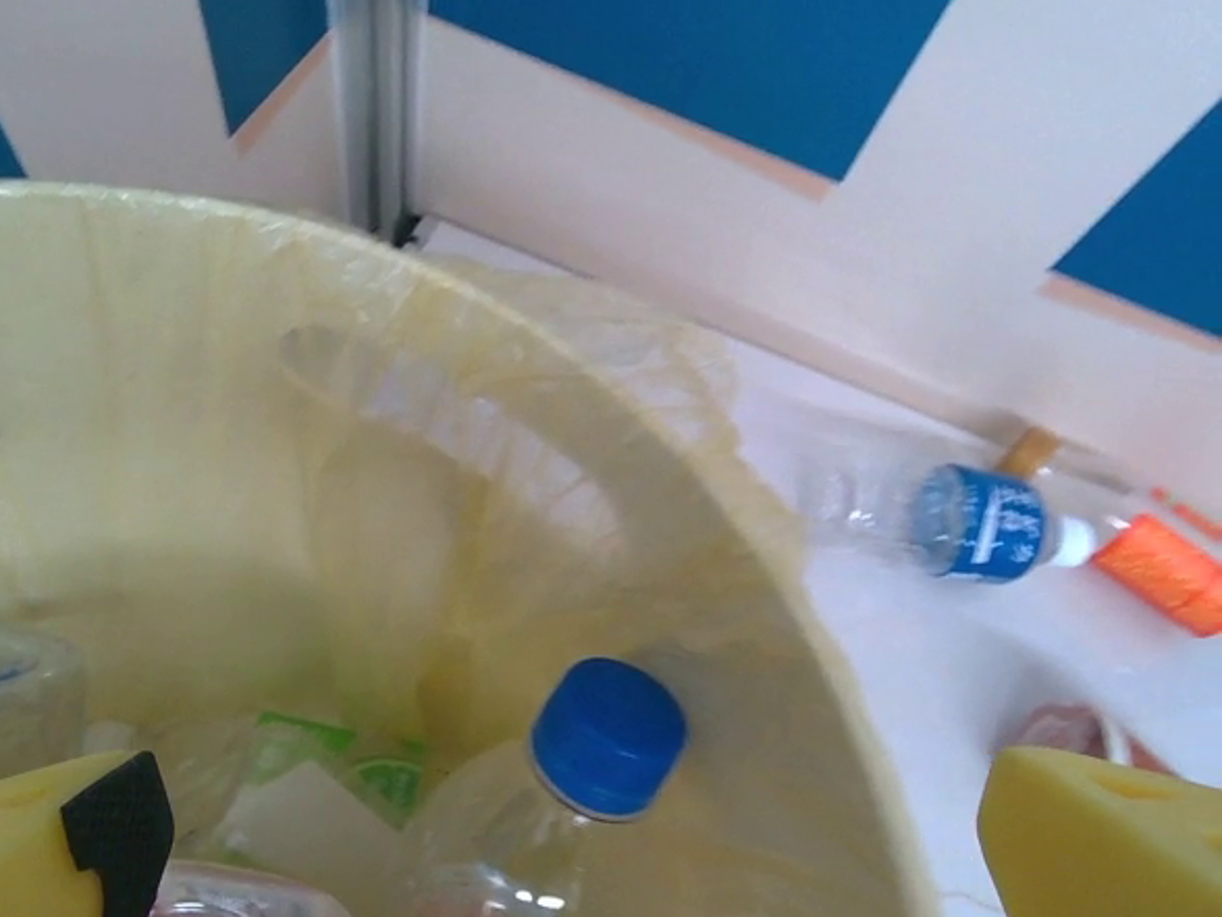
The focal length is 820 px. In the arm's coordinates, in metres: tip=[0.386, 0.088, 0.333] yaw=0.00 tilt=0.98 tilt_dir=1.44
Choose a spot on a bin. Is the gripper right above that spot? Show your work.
Bin: pixel (231, 446)
Where the gripper would land: (438, 911)
Gap right in the picture ≈ -0.073 m
Gap up in the picture ≈ 0.104 m
Picture right, in the arm's axes = (cos(yaw), sin(yaw)) = (cos(0.00), sin(0.00)) = (1.000, 0.000)
Picture up, in the arm's axes = (-sin(yaw), cos(yaw)) = (0.000, 1.000)
Move = gap right · picture right + gap up · picture up = -0.073 · (1.000, 0.000) + 0.104 · (0.000, 1.000) = (-0.073, 0.104) m
Target = tip + move = (0.386, 0.088) + (-0.073, 0.104) = (0.313, 0.192) m
Distance to move = √((-0.073)² + 0.104²) = 0.127 m
Lined up (within 0.02 m)? 0.127 ≥ 0.02, so no
